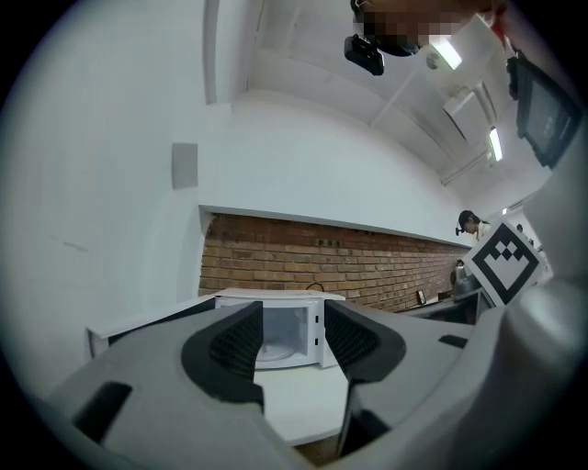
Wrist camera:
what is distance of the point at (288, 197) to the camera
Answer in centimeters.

Looks like 77.8 cm.

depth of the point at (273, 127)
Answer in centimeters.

About 93.5 cm from the camera.

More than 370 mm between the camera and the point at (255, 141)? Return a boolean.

true

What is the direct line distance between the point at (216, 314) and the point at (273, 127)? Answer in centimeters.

It's about 125.5 cm.

